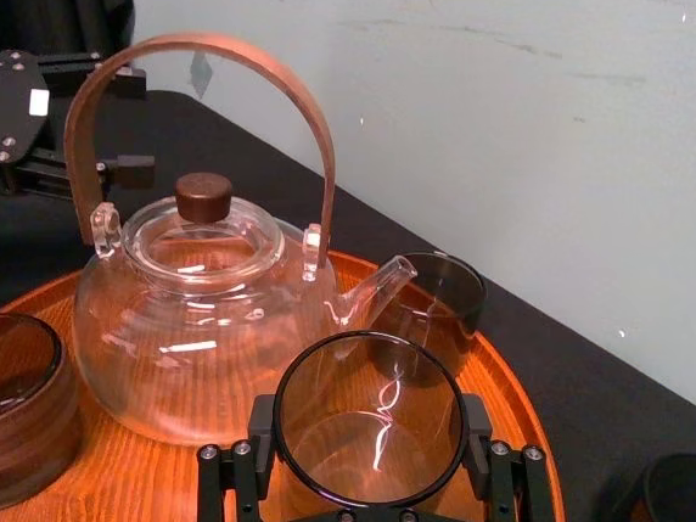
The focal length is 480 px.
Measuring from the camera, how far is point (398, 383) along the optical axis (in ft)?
0.650

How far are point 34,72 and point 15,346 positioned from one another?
0.521 feet

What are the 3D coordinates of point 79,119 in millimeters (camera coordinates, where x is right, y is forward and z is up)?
(-118, 210, 62)

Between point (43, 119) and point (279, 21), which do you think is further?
point (279, 21)

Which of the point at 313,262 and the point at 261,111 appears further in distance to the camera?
the point at 261,111

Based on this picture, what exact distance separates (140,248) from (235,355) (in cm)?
7.0

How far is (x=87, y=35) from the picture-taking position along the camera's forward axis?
0.844 metres

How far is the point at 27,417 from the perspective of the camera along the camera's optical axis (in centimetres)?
19.6

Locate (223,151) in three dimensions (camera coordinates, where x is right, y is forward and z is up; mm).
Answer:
(-158, 610, 139)

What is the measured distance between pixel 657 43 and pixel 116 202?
458mm

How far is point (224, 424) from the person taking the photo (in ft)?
0.763

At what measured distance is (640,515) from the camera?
0.187 m

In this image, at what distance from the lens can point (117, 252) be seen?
0.240 meters

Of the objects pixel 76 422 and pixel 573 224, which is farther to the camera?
pixel 573 224

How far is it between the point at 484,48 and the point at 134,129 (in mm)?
476

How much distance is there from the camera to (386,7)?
427 millimetres

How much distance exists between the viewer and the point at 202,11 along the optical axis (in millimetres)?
677

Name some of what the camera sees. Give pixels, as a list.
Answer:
- spare glass [677, 503]
